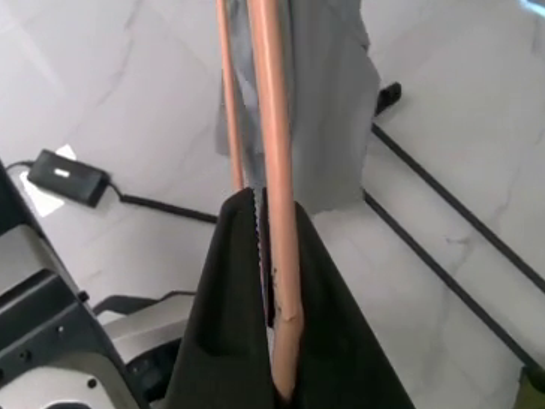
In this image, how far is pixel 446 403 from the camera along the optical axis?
3.337ft

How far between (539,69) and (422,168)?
0.425m

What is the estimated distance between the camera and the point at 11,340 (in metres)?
0.377

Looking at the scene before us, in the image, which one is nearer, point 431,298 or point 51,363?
point 51,363

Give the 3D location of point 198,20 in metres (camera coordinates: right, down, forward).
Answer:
(-0.226, -0.556, 1.458)

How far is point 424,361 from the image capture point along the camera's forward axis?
105.1cm

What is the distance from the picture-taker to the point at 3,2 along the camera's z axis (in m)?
1.513

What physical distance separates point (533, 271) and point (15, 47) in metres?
1.547

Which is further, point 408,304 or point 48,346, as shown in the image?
point 408,304

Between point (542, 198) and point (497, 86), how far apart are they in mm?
321

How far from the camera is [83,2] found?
1503 millimetres

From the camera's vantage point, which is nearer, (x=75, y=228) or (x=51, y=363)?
(x=51, y=363)

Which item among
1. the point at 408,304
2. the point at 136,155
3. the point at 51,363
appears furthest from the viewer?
the point at 136,155

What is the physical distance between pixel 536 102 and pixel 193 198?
2.931 feet

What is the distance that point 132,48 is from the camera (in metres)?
1.424

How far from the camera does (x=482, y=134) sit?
1.262 m

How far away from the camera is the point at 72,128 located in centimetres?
132.2

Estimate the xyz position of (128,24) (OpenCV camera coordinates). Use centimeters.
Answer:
(-44.6, -55.3, 146.0)

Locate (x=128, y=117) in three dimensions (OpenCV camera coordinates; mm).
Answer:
(-407, -244, 1329)

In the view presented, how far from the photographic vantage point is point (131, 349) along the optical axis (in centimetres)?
83.0

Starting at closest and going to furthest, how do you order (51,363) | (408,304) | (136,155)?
(51,363)
(408,304)
(136,155)

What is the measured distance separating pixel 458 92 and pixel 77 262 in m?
1.071

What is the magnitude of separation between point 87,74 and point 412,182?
0.961 meters
